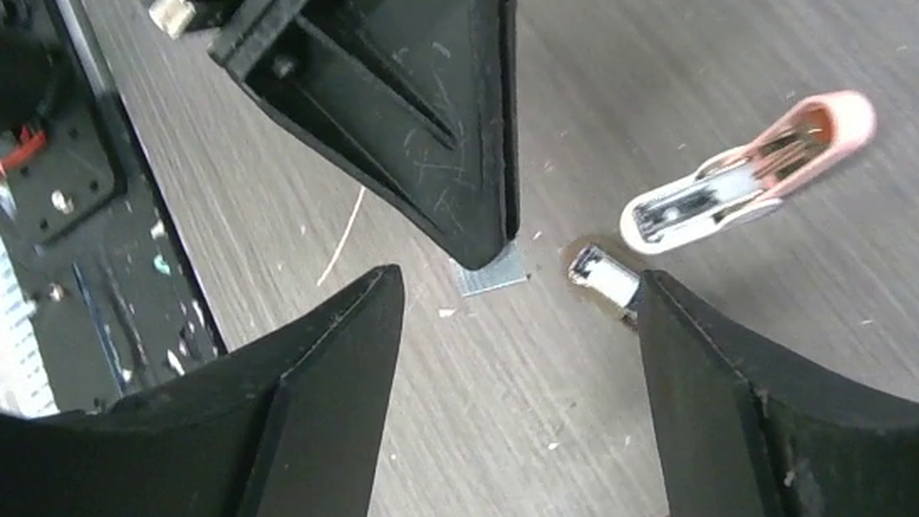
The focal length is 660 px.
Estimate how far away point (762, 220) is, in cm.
28.7
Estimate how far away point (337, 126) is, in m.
0.169
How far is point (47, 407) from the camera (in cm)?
36.7
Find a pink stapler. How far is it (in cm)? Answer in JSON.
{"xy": [747, 180], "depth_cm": 27.2}
